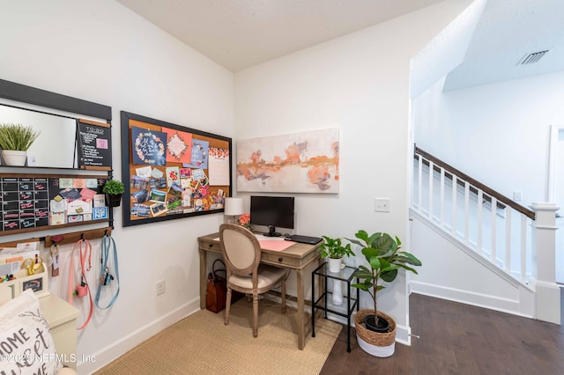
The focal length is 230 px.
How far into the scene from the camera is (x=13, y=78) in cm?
127

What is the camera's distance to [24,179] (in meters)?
1.28

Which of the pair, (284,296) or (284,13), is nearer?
(284,13)

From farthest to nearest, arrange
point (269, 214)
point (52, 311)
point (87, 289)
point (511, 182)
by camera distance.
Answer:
point (511, 182)
point (269, 214)
point (87, 289)
point (52, 311)

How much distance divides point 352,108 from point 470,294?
2.37m

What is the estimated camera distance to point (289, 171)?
2.37 meters

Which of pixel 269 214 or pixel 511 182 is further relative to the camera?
pixel 511 182

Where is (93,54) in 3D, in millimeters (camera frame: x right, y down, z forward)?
(-1314, -933, 1579)

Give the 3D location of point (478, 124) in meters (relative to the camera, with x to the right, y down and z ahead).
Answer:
(2.69, -0.86, 3.09)

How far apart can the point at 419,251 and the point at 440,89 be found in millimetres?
2347

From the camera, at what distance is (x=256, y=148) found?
257 cm

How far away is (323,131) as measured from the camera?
2176 millimetres

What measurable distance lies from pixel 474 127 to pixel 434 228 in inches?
64.3

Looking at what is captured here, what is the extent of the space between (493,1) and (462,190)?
2.14 meters

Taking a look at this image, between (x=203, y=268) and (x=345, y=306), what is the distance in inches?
57.3

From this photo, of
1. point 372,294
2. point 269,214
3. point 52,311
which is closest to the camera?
point 52,311

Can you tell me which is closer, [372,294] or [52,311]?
[52,311]

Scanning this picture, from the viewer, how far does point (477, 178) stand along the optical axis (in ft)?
10.2

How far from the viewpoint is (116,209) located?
1.72m

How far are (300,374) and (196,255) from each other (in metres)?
1.41

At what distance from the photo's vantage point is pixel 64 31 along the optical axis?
1.45 m

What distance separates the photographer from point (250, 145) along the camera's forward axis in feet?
8.57

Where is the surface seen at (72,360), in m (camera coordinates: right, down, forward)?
(-0.99, 0.82, 1.07)
